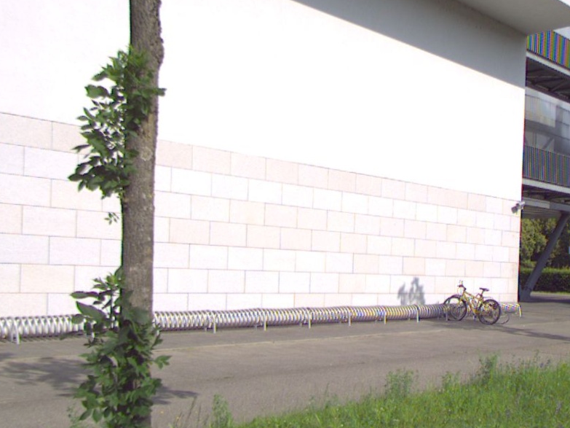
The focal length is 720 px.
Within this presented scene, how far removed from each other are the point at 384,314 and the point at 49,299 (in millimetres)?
8116

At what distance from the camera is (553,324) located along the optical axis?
1775cm

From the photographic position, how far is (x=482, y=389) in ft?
21.9

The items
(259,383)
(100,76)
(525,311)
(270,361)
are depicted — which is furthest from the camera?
(525,311)

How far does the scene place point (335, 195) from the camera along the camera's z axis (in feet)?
55.0

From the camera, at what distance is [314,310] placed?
1562 cm

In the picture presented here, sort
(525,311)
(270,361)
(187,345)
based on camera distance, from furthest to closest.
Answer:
(525,311) → (187,345) → (270,361)

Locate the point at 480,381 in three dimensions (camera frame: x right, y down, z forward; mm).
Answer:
(2106, 1734, 7554)

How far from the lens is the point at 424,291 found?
1881 cm

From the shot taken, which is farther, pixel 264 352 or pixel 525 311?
pixel 525 311

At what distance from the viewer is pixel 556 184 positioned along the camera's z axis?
80.9ft

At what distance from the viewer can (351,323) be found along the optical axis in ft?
52.4

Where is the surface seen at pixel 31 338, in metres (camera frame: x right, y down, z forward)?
(-4.05, 1.94, 11.77)

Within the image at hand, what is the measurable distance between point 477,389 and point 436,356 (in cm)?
439

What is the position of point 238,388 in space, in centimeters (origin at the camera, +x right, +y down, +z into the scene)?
(-50, 183, 783)

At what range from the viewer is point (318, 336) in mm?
13167

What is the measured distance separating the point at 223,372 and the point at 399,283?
32.6 feet

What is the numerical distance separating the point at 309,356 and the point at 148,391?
140 inches

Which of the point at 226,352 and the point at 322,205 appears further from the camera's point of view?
the point at 322,205

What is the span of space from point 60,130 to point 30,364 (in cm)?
466

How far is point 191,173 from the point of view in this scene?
14198 mm

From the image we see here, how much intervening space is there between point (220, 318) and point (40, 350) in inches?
168
